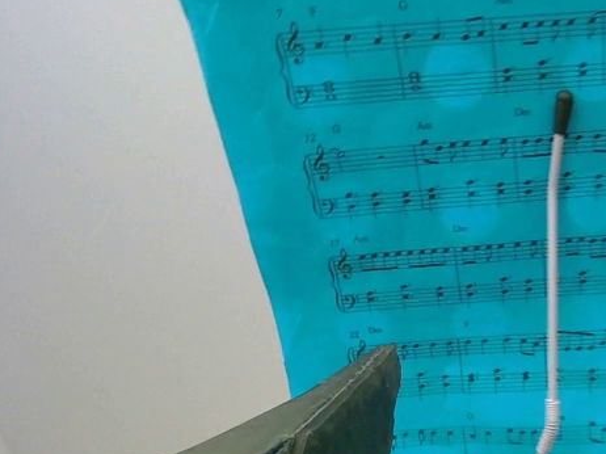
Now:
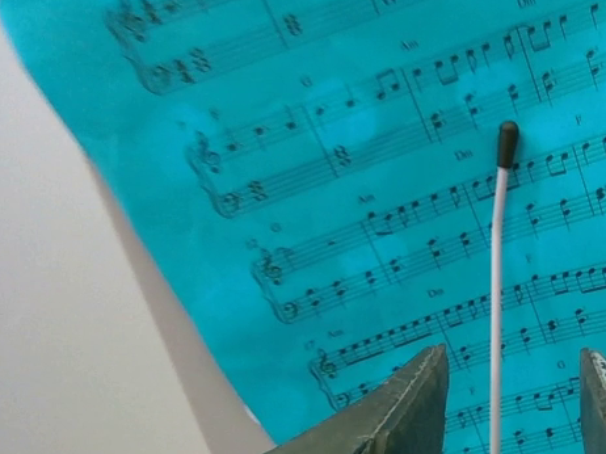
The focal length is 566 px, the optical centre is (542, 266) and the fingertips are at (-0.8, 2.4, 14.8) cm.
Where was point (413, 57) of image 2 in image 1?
[504, 11]
